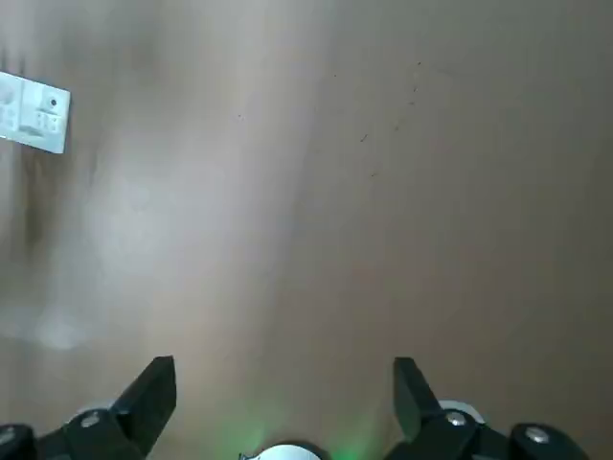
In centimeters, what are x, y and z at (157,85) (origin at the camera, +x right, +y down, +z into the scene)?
(-23.0, -22.3, 56.4)

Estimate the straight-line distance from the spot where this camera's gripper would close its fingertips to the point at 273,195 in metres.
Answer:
0.44

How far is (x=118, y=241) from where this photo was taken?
61.5 centimetres

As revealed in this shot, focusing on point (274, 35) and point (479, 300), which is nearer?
point (274, 35)

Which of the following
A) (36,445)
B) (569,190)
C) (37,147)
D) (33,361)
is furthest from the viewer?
(33,361)

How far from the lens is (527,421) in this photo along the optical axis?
62.3 cm

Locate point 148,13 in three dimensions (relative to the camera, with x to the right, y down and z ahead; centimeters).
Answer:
(-23.5, -32.3, 54.5)

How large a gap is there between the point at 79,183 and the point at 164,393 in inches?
23.07

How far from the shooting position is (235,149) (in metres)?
0.57

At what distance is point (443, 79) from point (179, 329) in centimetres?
57.9

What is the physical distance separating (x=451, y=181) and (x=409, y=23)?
0.768 ft

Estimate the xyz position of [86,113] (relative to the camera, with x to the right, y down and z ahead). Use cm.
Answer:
(-34.8, -18.6, 57.9)

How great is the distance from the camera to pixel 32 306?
64.7 cm

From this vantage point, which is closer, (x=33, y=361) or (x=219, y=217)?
(x=219, y=217)

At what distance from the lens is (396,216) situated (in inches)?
22.60

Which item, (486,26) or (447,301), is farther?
(447,301)

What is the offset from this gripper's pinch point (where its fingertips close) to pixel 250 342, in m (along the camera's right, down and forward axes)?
(-0.089, 0.135, 0.476)

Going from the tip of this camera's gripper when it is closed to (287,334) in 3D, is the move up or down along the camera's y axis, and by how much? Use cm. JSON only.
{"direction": "down", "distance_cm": 11.9}

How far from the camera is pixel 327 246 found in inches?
23.27

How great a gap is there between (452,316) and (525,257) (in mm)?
145

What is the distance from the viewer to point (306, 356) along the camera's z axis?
2.065 feet

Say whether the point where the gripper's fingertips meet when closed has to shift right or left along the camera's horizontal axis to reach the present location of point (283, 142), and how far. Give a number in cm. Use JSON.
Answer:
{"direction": "left", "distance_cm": 2.8}

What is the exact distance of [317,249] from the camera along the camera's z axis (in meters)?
0.59

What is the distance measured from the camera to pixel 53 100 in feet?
1.89

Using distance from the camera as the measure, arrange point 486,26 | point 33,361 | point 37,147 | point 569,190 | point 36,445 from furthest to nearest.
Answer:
point 33,361 > point 37,147 > point 569,190 > point 486,26 > point 36,445

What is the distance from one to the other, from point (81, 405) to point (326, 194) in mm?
594

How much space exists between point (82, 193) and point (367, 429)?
62.8 centimetres
